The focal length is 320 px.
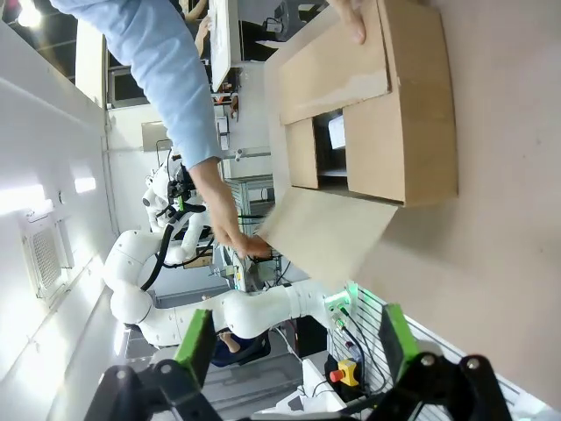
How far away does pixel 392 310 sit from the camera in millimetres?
122

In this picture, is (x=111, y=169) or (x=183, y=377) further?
(x=111, y=169)

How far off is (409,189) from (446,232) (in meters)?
0.117

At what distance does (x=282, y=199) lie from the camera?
25.09 inches

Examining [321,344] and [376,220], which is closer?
[376,220]

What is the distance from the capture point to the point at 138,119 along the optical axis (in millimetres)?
5348

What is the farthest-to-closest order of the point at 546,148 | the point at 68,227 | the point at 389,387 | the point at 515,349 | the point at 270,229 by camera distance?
the point at 68,227, the point at 389,387, the point at 270,229, the point at 515,349, the point at 546,148

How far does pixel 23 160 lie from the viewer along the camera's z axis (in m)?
2.209

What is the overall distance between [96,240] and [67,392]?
2.552 m

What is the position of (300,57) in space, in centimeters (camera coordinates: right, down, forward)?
(3.3, -27.9, 49.6)

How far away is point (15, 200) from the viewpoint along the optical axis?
201.7 cm

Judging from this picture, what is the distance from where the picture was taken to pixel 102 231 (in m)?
4.581

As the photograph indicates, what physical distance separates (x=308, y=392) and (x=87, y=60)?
6273mm

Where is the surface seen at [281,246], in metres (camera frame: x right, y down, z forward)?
(0.001, 0.045, 0.512)

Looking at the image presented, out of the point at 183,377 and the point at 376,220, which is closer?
the point at 183,377

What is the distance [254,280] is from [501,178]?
8.304 ft

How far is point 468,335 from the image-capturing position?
359mm

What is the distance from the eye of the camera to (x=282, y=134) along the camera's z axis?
36.37 inches

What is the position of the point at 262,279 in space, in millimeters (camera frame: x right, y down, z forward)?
(-165, 526, 2735)

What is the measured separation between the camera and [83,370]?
8.829 ft

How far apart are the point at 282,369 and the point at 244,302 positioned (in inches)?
135.70

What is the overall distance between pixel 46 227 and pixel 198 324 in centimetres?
342.2

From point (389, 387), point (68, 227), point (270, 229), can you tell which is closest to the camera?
point (270, 229)
